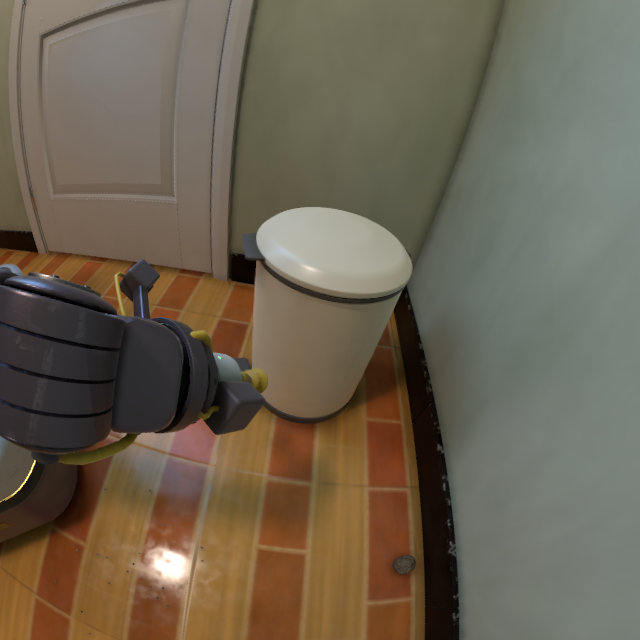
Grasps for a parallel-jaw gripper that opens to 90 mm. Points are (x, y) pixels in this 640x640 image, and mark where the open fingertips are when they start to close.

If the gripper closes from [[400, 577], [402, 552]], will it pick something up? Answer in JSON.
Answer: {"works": true}

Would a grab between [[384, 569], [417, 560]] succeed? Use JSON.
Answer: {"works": false, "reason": "blocked"}

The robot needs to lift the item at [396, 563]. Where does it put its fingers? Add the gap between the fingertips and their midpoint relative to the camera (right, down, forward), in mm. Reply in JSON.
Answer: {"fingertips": [[402, 550], [402, 579]], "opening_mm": 59, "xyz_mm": [152, 450, 403]}

